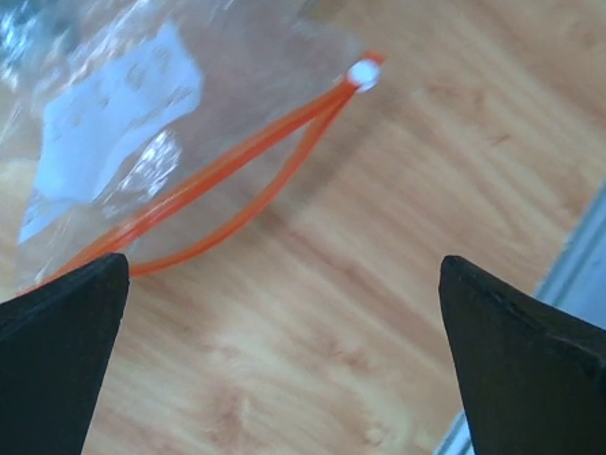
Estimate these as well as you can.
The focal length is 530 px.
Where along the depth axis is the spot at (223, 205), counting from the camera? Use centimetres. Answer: 39.8
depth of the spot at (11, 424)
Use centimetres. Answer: 9.4
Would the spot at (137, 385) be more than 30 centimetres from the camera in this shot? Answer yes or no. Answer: Yes
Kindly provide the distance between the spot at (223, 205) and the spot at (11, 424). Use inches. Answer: 12.1
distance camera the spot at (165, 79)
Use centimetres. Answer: 26.4
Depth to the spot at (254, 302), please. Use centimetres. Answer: 40.5
